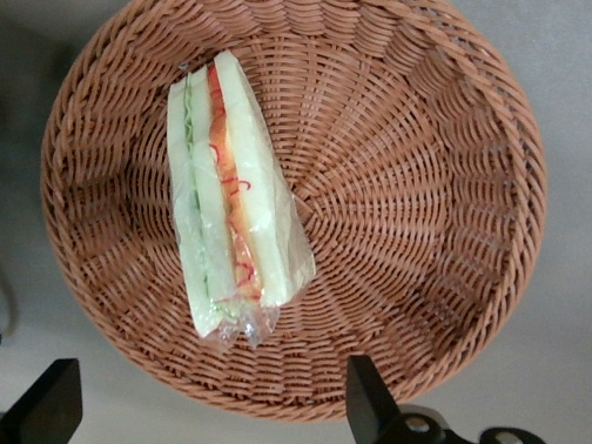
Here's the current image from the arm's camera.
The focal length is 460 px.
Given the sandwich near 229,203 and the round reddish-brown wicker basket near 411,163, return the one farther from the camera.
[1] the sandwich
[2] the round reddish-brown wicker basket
[2]
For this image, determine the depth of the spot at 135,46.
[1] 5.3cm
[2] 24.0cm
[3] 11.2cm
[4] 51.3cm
[2]
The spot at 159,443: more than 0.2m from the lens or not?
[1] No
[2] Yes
[2]
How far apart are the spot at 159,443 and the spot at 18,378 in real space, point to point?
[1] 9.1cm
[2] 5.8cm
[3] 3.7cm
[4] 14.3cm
[4]
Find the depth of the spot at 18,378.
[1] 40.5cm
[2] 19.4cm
[1]
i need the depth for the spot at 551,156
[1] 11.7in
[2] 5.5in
[1]
